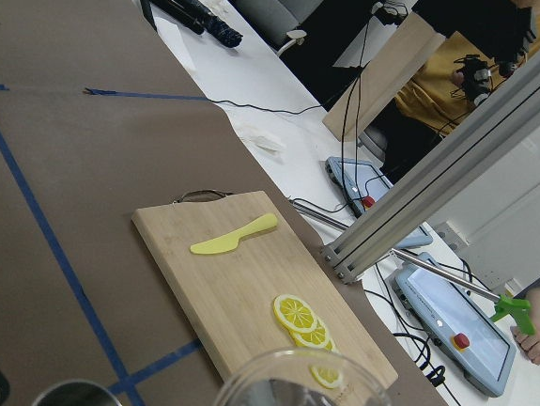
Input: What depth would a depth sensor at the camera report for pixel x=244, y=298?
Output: about 51.3cm
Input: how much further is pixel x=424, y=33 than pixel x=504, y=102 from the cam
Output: about 63.9cm
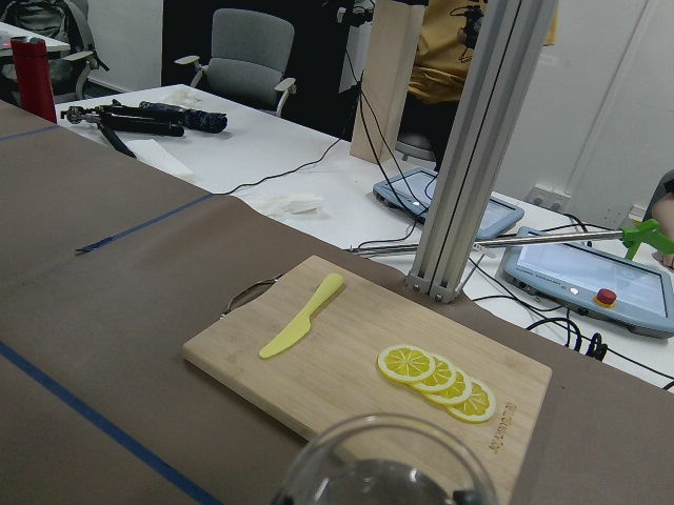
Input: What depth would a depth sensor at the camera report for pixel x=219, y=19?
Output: about 246.2cm
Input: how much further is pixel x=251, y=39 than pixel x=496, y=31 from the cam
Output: about 199.4cm
